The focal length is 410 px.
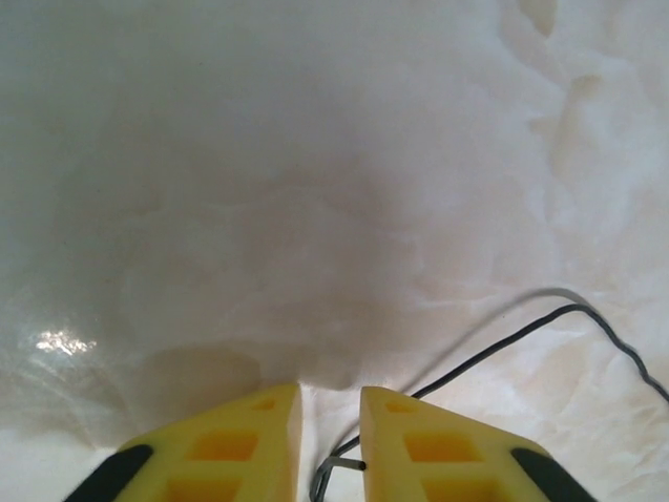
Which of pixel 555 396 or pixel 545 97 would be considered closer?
pixel 545 97

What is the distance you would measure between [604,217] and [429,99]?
0.195 feet

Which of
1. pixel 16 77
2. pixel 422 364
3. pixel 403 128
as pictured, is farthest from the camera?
pixel 422 364

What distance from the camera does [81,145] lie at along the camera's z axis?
66 millimetres

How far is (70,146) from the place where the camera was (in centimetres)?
6.6

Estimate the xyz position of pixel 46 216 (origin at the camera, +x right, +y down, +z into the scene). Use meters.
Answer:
(-0.048, -0.006, 0.068)

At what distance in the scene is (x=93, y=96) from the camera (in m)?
0.065

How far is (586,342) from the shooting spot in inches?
4.70

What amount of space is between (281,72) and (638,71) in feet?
0.266

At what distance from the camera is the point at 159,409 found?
0.086m

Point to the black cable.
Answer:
(503, 340)

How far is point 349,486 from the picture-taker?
11.0 centimetres

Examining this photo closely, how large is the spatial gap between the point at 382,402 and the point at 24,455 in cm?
7.3

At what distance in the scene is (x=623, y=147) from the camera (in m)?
0.099

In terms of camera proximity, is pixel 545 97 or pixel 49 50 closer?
pixel 49 50

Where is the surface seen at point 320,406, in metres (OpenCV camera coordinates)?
(-0.003, 0.037, 0.098)

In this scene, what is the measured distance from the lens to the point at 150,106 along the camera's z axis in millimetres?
67

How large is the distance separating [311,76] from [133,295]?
52 mm
